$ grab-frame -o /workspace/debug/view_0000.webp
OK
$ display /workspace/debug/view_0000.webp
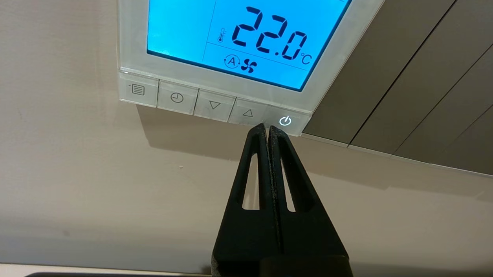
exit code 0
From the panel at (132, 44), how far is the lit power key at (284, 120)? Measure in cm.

7.2 centimeters.

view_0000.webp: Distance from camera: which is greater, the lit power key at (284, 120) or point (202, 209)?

Point (202, 209).

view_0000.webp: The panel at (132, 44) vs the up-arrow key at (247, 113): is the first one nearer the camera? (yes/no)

Yes.

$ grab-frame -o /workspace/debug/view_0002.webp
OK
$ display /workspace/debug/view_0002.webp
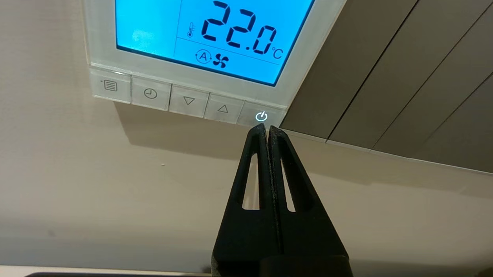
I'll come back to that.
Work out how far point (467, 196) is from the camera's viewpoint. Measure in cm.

21.7 centimeters.

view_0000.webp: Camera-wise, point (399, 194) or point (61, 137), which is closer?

Point (61, 137).

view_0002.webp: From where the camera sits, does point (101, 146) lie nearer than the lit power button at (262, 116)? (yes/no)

No.

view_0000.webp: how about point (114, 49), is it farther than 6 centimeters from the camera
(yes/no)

Yes.

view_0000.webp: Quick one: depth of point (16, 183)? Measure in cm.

17.1 centimeters.

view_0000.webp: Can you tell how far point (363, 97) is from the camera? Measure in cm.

11.9 centimeters.

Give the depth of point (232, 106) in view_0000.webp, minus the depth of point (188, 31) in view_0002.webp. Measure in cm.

2.1 centimeters.

